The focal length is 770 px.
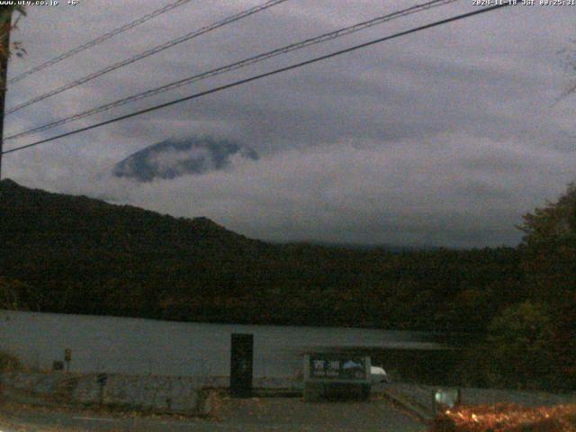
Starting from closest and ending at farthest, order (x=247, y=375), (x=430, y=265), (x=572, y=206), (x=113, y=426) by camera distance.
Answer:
1. (x=572, y=206)
2. (x=113, y=426)
3. (x=247, y=375)
4. (x=430, y=265)

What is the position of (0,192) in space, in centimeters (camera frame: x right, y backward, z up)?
(-593, -1583, 49)

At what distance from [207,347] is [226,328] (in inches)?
63.3

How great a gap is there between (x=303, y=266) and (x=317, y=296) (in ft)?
7.94

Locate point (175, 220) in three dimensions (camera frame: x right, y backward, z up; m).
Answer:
(-5.99, -41.03, -0.22)

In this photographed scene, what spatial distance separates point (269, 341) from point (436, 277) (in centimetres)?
1061

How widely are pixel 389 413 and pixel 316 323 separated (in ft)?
62.6

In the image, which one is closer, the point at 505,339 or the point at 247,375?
the point at 247,375

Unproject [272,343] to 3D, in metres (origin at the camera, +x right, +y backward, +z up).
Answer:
(-0.92, -44.72, -7.42)

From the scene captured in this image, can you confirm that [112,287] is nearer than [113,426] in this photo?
No

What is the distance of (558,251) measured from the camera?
12984 mm

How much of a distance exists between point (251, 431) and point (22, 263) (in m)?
21.4

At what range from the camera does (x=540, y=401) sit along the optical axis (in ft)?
84.0

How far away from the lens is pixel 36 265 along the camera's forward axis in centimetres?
3600

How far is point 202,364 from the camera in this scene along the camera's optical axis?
4091 centimetres

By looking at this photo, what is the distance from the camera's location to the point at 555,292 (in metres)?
12.9

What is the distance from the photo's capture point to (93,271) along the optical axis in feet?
119

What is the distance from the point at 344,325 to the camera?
144 feet

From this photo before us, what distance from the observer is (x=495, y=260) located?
39.5 m

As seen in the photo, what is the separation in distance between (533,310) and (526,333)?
2.55 metres

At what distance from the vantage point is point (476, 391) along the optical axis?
99.6ft

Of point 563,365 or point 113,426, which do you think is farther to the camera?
point 113,426

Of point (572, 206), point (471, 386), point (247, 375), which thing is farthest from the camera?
point (471, 386)
